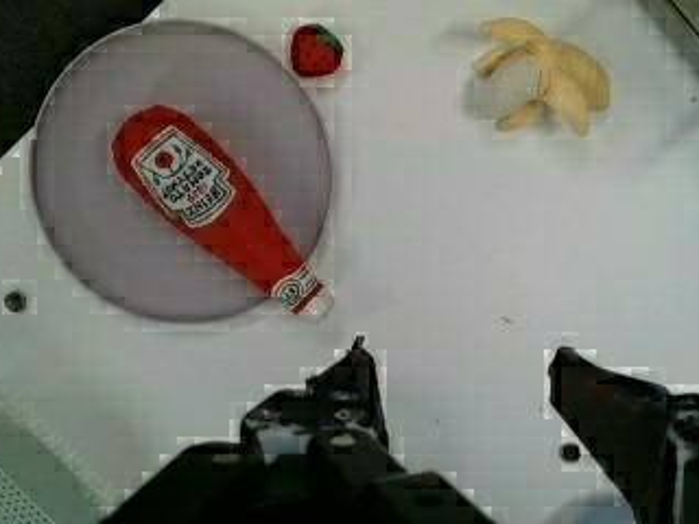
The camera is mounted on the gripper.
- Are the camera and the plate near (86, 132) separated by more than 31 centimetres? Return a boolean.
= True
- Depth-wise, which is further back, the table near (472, 239) or the spot at pixel (291, 429)?
= table near (472, 239)
- Which is the more faraway one, the spot at pixel (199, 402) or the spot at pixel (617, 437)?
= spot at pixel (199, 402)
- Is the separation between the spot at pixel (507, 245) and the camera under 100 centimetres? Return a boolean.
= True
